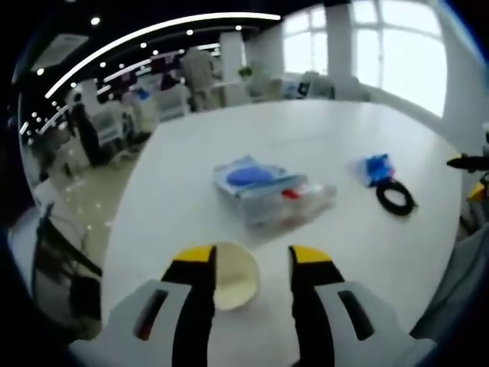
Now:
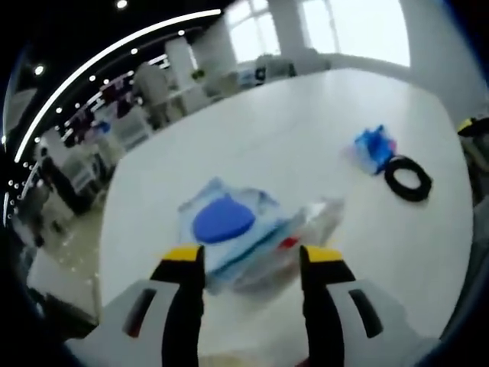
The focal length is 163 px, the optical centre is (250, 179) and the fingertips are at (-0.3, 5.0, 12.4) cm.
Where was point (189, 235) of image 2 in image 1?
[223, 182]
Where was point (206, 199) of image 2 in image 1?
[238, 166]
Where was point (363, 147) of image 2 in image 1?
[364, 165]
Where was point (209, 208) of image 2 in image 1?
[241, 169]
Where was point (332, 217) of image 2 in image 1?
[325, 202]
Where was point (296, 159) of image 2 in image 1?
[311, 160]
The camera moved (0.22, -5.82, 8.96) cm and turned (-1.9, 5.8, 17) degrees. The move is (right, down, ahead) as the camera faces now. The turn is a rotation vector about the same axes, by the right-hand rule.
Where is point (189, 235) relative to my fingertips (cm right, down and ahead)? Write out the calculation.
Match in image 1: (223, 182)
Lens distortion: too large to triangulate
Depth ≈ 18.8 cm
Right of the camera ≈ -7.7 cm
Down from the camera ≈ 7.0 cm
Offset = (right, down, depth) - fingertips = (-7.7, 7.0, 18.8) - (-0.3, 5.0, 12.4) = (-7.4, 2.0, 6.4) cm
Would the fingertips close on that exact spot? no
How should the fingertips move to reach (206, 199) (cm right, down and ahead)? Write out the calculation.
Match in image 1: (238, 166)
Lens distortion: small
Corrected for the turn = (238, 166) rotated by (1.9, -5.8, -17) degrees = (217, 167)
Disparity in y = 167 - 199 = -32 px
Pixels from centre = 167 - 179 = -12 px
Depth = (focal length * move down - pixels from centre * move ahead) / disparity = (163 * (-5.82) - (-12) * 8.96) / (-32) = (-948.66 - (-107.52)) / (-32) = -841.14 / (-32) = 26.3 cm
Right of the camera ≈ -7.4 cm
Down from the camera ≈ 3.3 cm
Offset = (right, down, depth) - fingertips = (-7.4, 3.3, 26.3) - (-0.3, 5.0, 12.4) = (-7.1, -1.7, 13.9) cm
Would the fingertips close on that exact spot? no
